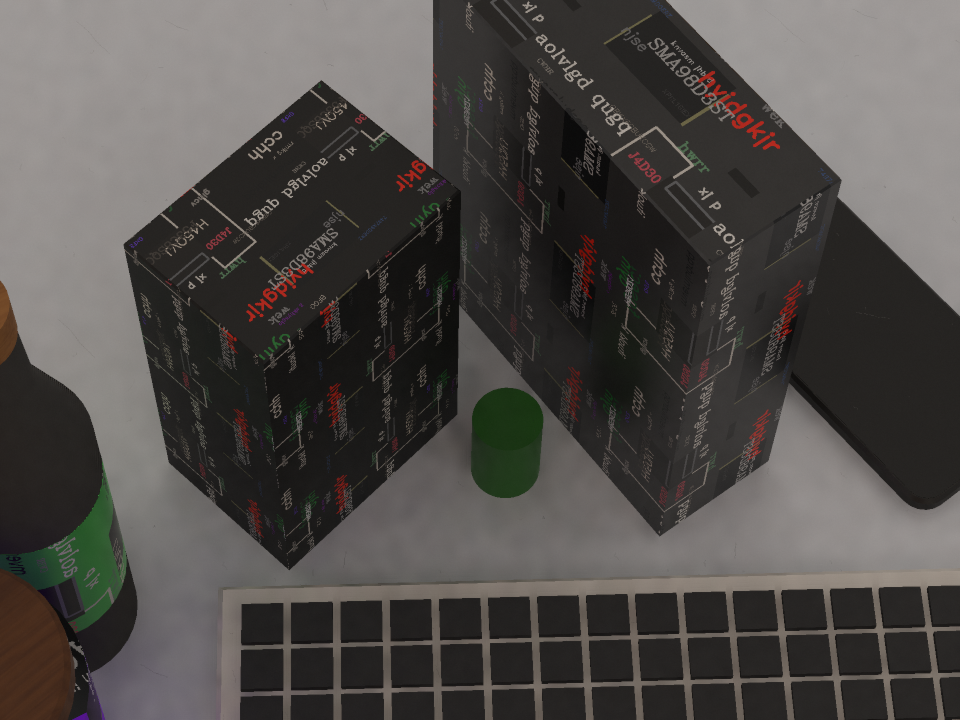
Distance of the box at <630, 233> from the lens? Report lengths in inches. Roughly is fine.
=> 33 inches
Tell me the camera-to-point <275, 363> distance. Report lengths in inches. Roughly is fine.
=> 32 inches
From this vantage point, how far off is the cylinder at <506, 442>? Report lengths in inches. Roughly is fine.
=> 37 inches
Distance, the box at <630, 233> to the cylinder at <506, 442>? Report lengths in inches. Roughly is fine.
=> 6 inches
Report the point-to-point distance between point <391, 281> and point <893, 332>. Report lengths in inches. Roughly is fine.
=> 10 inches
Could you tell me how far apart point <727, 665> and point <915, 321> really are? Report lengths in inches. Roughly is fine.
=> 7 inches
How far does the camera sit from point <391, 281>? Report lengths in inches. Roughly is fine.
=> 34 inches
